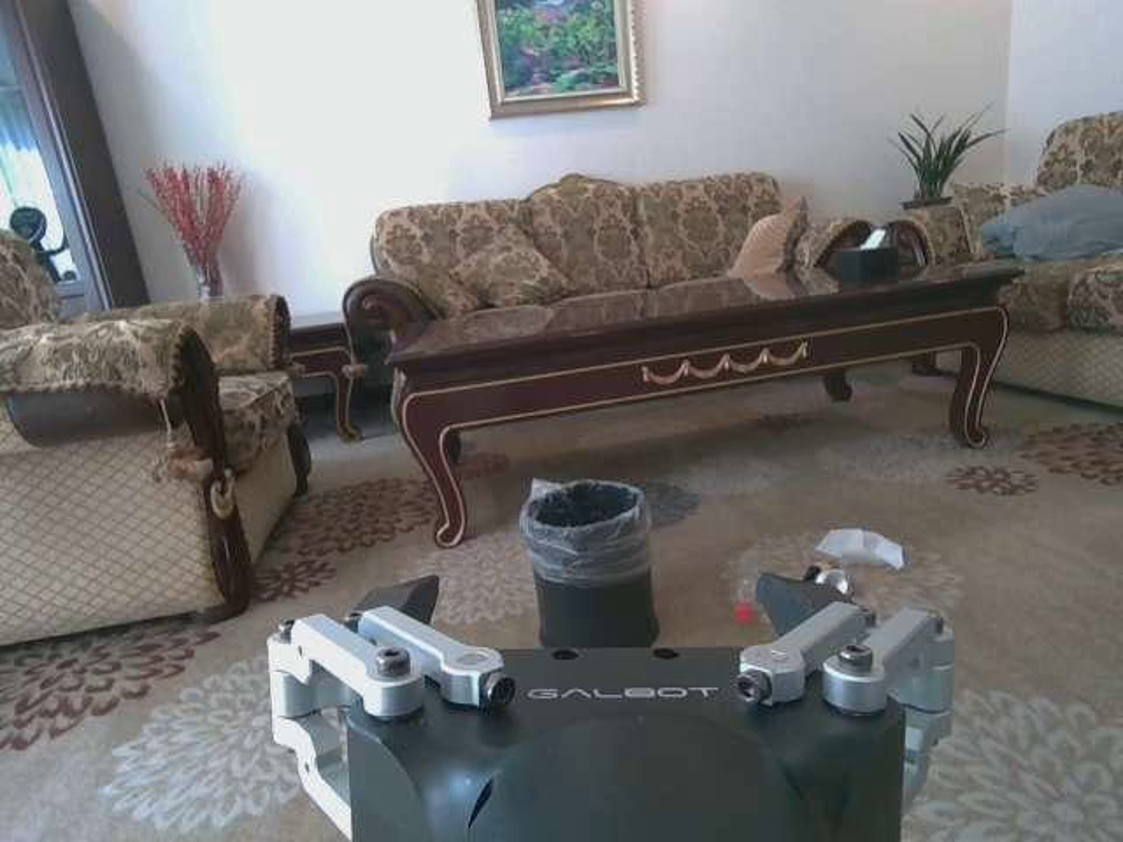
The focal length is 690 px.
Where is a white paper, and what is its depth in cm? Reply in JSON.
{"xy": [848, 544], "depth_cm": 147.0}
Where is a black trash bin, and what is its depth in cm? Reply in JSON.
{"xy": [602, 595], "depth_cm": 117.8}
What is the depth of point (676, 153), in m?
3.70
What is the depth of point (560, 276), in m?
3.28
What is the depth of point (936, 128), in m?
3.93
